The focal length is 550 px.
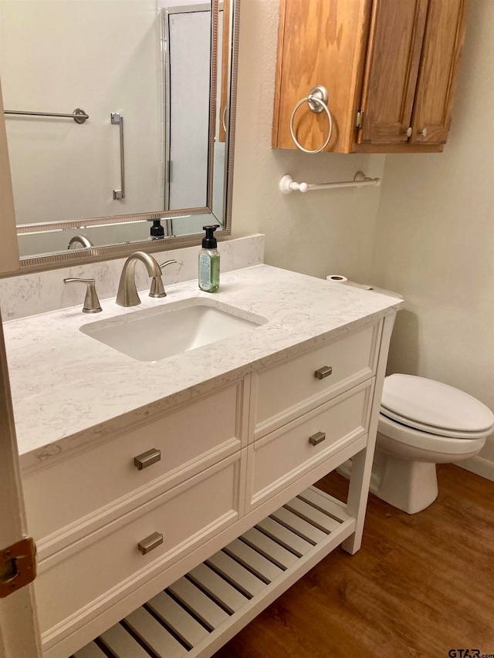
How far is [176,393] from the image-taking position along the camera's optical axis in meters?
0.98

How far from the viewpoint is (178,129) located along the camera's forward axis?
1.52 metres

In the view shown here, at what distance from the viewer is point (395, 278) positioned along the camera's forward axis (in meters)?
2.46

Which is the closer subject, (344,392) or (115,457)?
(115,457)

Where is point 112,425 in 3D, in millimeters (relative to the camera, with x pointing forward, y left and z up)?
(897, 219, -157)

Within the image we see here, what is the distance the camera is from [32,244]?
1.30 metres

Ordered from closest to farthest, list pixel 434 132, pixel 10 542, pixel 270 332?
pixel 10 542
pixel 270 332
pixel 434 132

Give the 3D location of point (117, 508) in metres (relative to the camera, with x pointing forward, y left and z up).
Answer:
(0.98, 0.23, -0.32)

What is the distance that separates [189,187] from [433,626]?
144cm

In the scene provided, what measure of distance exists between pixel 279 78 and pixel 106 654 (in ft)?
5.49

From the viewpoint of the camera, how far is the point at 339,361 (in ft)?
4.66

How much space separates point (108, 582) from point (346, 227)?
1.68 meters

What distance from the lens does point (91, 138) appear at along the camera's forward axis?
4.39 feet

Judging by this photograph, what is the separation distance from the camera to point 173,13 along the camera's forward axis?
4.66 feet

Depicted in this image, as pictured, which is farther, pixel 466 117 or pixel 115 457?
pixel 466 117

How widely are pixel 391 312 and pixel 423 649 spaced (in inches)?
36.4

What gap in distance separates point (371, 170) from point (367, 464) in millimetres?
1248

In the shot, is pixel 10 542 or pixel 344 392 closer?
pixel 10 542

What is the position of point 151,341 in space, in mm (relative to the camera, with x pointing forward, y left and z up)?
(1399, 241, -31)

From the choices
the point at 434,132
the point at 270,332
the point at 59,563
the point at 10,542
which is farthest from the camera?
the point at 434,132

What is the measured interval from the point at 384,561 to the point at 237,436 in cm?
93

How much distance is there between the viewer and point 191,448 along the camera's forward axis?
1095mm

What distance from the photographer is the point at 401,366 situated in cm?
253
